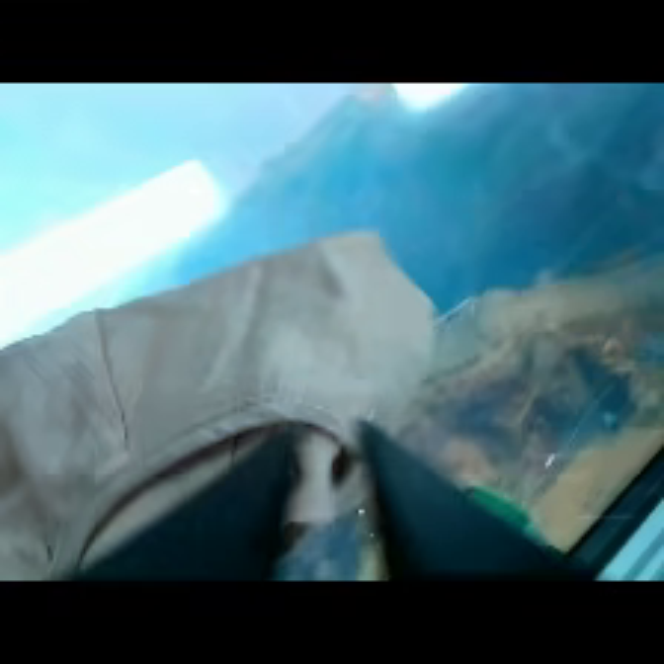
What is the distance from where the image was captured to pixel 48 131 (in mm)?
438

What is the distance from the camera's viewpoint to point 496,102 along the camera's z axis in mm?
536

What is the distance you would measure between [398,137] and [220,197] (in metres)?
0.141

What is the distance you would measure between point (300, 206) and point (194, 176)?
7.3 cm

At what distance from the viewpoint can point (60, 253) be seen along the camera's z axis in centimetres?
42.2

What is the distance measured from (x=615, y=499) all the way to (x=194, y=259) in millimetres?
334

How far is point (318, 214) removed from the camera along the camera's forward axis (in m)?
0.480

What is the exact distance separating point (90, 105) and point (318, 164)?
15.3cm

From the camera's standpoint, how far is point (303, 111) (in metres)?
0.498

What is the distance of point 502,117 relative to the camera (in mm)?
533

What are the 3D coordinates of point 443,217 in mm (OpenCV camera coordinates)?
(93, -88, 498)

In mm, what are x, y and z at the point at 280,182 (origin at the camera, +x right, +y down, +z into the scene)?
(-20, -108, 479)

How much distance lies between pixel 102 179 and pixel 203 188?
0.207 ft

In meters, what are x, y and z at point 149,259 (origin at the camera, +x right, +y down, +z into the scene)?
(-0.099, -0.052, 0.440)

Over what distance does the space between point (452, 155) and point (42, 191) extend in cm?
28.1

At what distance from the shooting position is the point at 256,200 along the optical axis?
18.55 inches

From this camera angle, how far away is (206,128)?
472 millimetres

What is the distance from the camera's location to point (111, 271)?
1.415 feet
